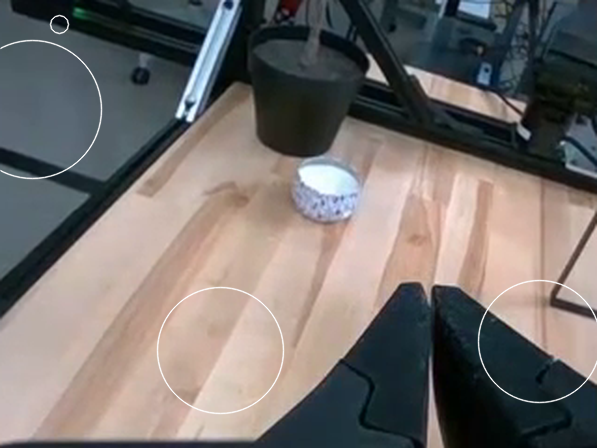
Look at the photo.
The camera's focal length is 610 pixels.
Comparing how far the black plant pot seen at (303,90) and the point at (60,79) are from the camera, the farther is the point at (60,79).
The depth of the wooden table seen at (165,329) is 43.7 cm.
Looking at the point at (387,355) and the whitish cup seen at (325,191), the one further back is the whitish cup seen at (325,191).
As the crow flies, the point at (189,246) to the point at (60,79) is 197.6 cm.
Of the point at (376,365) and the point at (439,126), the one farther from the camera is the point at (439,126).
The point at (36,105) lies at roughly 211.3 cm from the camera.
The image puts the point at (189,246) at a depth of 50.3 cm.
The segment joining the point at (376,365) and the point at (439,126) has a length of 63.7 cm.
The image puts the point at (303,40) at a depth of 62.8 cm.
